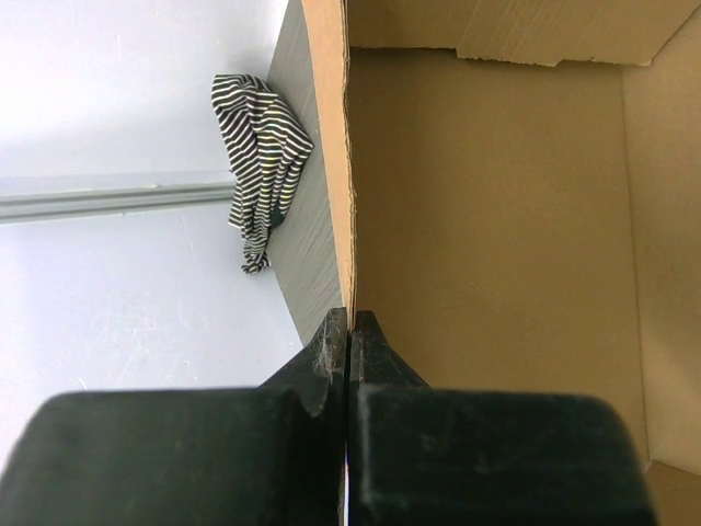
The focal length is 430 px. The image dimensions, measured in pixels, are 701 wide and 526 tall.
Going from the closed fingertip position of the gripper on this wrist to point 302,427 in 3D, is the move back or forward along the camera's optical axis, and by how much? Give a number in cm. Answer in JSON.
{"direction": "back", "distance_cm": 10.7}

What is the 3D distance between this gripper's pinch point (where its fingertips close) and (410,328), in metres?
0.055

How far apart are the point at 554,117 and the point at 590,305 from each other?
0.324 feet

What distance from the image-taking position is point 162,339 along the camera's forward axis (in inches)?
25.30

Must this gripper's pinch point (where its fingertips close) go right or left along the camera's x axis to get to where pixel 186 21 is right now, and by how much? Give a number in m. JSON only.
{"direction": "left", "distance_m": 0.202}

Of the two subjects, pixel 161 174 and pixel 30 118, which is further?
pixel 161 174

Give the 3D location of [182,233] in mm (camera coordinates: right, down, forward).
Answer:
(-295, -54, 746)

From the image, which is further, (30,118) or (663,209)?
(30,118)

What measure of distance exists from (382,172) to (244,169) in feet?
1.602

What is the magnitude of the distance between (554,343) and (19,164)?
2.357 ft

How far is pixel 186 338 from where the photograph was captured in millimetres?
658

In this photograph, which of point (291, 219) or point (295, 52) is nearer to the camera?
point (295, 52)

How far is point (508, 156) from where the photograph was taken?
20.7 centimetres

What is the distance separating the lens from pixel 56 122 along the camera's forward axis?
1.876ft

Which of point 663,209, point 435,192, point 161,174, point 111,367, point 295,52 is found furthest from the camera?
point 161,174

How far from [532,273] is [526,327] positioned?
0.027m

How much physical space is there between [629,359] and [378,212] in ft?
0.553

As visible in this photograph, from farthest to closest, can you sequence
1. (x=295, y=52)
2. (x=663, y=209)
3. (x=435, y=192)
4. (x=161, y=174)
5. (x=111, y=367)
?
(x=161, y=174), (x=111, y=367), (x=295, y=52), (x=663, y=209), (x=435, y=192)

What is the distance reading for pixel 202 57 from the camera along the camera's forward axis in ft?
1.892

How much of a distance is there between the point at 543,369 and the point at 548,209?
0.267ft

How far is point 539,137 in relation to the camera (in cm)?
21.2

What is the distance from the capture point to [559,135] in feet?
0.706

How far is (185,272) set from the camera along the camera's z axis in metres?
0.712

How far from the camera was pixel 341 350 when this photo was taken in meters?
0.104

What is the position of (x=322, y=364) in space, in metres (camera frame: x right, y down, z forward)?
(-0.006, 0.022, 0.094)

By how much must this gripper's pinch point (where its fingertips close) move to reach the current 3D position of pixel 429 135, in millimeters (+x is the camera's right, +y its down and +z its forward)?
(38, -77, 47)

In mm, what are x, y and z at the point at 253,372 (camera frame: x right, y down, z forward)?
(-153, 167, 670)
